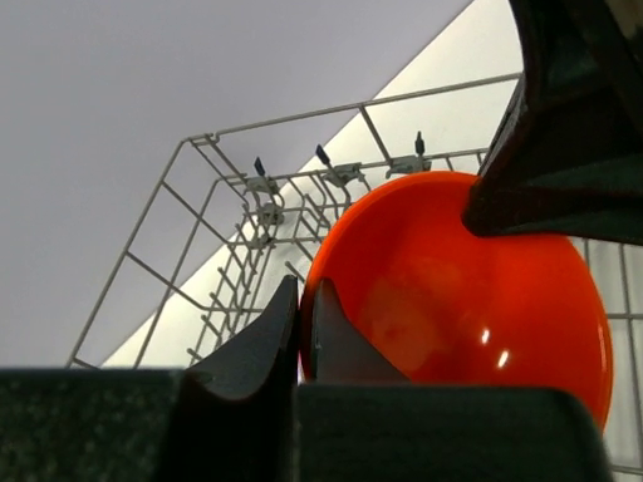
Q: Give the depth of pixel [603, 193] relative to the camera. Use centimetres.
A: Roughly 13.6 cm from the viewpoint.
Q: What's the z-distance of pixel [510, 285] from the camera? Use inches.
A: 7.5 in.
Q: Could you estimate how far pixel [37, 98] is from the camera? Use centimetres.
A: Its depth is about 47.3 cm.
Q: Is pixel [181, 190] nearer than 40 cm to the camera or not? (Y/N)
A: N
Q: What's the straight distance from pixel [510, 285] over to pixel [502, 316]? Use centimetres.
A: It comes to 1.3 cm.
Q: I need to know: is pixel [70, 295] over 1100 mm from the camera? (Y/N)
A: N
